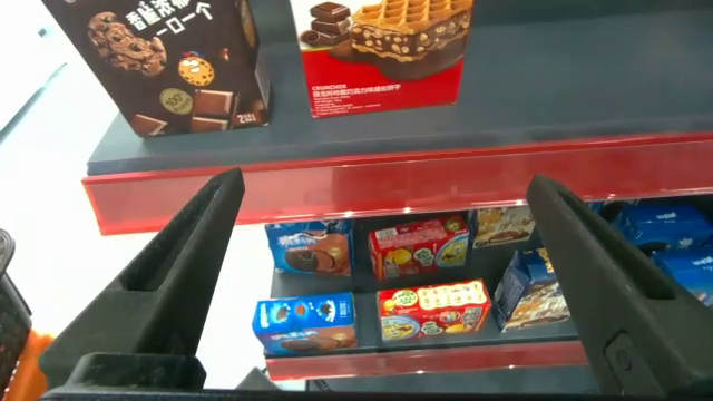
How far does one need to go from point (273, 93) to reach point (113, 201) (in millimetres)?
129

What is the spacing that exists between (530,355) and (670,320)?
1.766 feet

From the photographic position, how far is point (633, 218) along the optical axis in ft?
1.639

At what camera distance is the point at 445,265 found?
564 mm

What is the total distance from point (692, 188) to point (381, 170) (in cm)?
20.4

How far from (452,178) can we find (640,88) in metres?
0.145

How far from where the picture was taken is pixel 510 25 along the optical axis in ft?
1.015

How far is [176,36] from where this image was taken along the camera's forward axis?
0.632ft

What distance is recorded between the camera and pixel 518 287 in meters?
0.469

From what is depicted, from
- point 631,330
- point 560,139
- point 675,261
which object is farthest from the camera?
point 675,261

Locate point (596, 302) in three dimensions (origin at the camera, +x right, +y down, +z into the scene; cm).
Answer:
(5.8, 2.3, 8.8)

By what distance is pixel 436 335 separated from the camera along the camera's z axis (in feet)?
1.735

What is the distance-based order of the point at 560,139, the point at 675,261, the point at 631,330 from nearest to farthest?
the point at 631,330, the point at 560,139, the point at 675,261

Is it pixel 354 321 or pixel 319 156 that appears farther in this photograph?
pixel 354 321

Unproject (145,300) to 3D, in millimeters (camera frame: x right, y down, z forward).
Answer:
(-43, 19, 74)

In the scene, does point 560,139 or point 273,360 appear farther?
point 273,360

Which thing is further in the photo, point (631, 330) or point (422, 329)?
point (422, 329)

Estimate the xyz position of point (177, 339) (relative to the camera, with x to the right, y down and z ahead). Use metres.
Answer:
(-0.039, 0.029, 0.081)

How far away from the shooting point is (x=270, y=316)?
47.6 centimetres

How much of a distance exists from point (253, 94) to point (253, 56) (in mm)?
22

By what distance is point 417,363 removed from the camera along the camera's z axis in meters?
0.547

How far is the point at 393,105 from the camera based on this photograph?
0.244m

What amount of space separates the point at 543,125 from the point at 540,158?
0.070 feet
